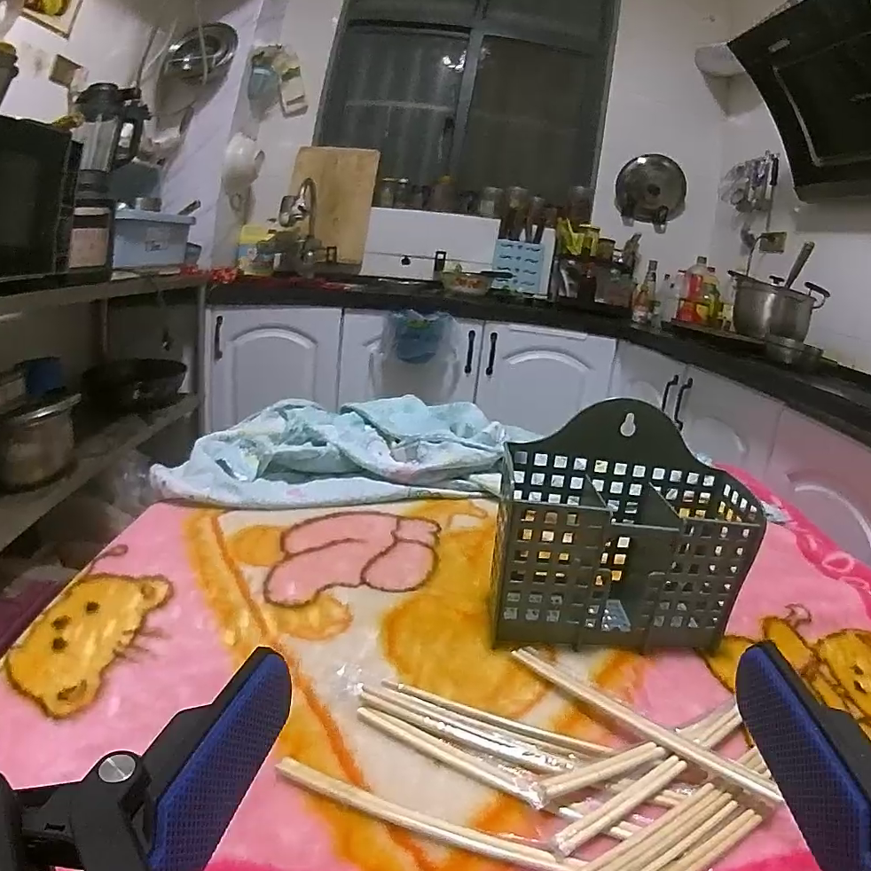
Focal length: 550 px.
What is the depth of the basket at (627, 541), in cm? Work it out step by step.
Actual size: about 17.5 cm
Edges: (624, 648), (636, 400)
Apparent size = sqrt((636 - 624)^2 + (648 - 400)^2) = 248 px
Depth = focal length * actual size / apparent size = 550 * 17.5 / 248 = 38.8 cm
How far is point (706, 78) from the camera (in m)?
1.702
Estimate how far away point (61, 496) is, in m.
0.750
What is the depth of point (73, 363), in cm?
114.7
